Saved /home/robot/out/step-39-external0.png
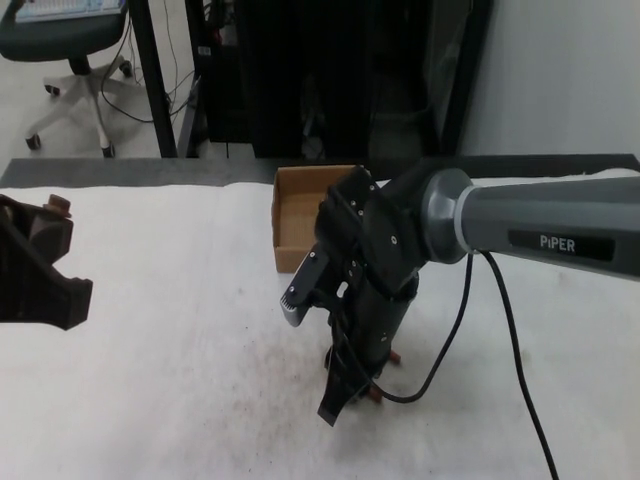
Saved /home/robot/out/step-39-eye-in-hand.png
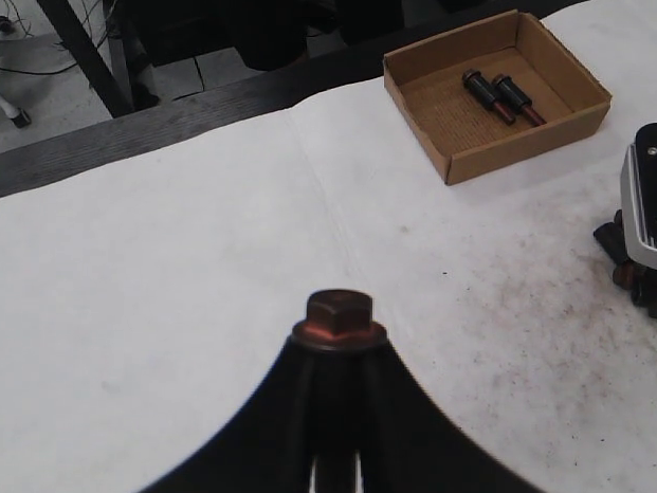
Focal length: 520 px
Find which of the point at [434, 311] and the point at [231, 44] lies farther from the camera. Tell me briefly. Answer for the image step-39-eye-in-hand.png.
The point at [231, 44], by depth.
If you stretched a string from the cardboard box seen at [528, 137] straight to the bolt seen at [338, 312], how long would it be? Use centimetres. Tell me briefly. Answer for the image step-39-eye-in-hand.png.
Best guess: 39.3 cm.
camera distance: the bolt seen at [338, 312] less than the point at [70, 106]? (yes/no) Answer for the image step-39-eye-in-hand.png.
Yes.
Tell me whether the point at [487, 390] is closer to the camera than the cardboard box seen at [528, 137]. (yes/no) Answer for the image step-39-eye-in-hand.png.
Yes.
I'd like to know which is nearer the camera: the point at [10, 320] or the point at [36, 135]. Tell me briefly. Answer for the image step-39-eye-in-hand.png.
Pretty sure it's the point at [10, 320].
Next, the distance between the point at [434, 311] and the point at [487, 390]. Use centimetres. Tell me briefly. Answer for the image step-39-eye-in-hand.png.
Roughly 6.8 cm.
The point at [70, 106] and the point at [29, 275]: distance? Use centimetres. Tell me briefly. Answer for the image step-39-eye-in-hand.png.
Just about 137.0 cm.
